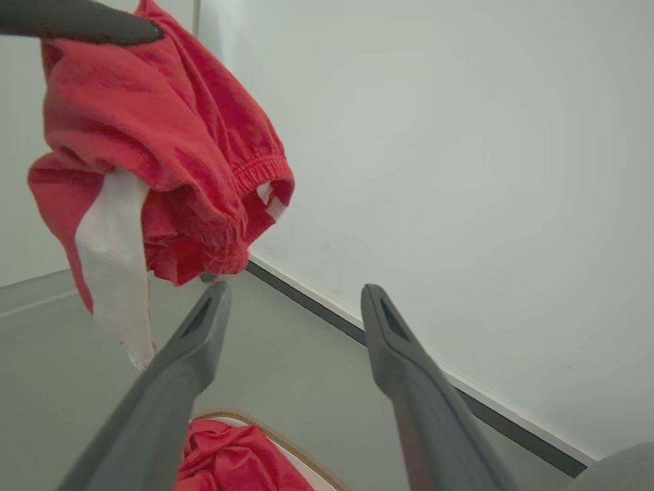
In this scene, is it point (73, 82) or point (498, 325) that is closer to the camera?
point (73, 82)

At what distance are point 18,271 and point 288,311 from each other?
24.94 inches

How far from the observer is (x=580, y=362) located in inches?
24.20

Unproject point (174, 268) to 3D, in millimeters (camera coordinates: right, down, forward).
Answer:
(-90, 13, 190)

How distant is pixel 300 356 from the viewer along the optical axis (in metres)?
0.798

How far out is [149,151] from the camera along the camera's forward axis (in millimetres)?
141

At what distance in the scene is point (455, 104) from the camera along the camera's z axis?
2.130 ft

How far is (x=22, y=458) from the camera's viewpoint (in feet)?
1.444

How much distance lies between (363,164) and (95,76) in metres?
0.668

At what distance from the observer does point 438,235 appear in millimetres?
715

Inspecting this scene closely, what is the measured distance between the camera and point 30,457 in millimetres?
445

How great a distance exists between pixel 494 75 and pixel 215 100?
575 millimetres

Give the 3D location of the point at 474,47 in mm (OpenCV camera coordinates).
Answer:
(253, -341, 613)

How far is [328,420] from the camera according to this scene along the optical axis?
25.69 inches

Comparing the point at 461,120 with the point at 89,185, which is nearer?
the point at 89,185

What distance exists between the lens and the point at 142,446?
0.186 ft

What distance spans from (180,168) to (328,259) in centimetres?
74.5

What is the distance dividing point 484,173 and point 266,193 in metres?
0.533

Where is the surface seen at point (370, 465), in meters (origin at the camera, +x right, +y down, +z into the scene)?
(0.079, 0.401, 0.585)

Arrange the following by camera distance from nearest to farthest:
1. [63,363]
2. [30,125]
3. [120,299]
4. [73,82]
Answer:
[73,82] < [120,299] < [30,125] < [63,363]

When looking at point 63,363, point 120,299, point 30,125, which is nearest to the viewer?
point 120,299

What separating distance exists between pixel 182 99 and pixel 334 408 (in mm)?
672

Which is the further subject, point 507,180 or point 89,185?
point 507,180
